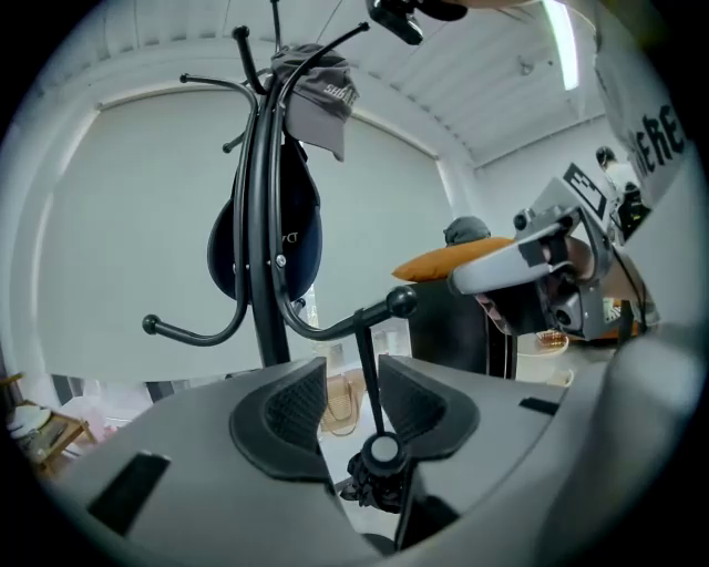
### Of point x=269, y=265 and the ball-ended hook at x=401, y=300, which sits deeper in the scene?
point x=269, y=265

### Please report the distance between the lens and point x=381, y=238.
108.8 cm

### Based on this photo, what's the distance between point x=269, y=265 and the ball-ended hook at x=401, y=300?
12.8 cm

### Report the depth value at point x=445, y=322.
61.8 cm

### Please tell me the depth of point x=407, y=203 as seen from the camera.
130.0 cm

